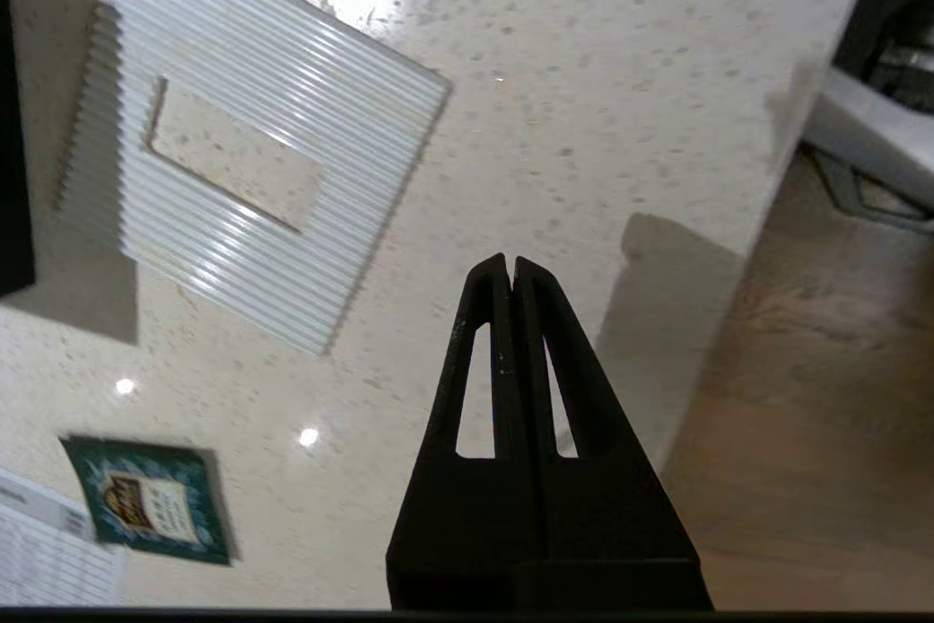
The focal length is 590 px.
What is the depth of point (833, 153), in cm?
77.5
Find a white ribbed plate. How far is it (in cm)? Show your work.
Location: (222, 36)
Edges: (88, 60), (385, 219)
Size in pixels = sqrt((385 - 88)**2 + (219 - 60)**2) = 337 px
Physical size ~ 12.7 cm
Distance from the camera = focal length * physical size / size in pixels = 590 * 12.7 / 337 = 22.2 cm
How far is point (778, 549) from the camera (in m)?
1.19
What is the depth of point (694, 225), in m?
0.21
